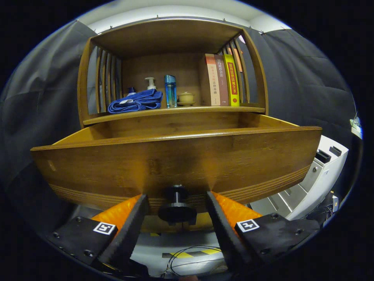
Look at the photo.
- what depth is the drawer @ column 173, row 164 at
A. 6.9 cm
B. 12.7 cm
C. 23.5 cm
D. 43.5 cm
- B. 12.7 cm
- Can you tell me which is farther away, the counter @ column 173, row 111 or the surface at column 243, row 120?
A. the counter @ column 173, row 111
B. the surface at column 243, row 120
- B. the surface at column 243, row 120
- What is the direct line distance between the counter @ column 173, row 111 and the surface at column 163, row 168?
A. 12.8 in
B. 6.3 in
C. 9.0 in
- C. 9.0 in
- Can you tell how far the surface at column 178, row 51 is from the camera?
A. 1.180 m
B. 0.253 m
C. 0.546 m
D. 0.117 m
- C. 0.546 m
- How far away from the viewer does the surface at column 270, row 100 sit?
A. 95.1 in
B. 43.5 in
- B. 43.5 in
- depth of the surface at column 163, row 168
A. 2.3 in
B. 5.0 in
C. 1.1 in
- B. 5.0 in
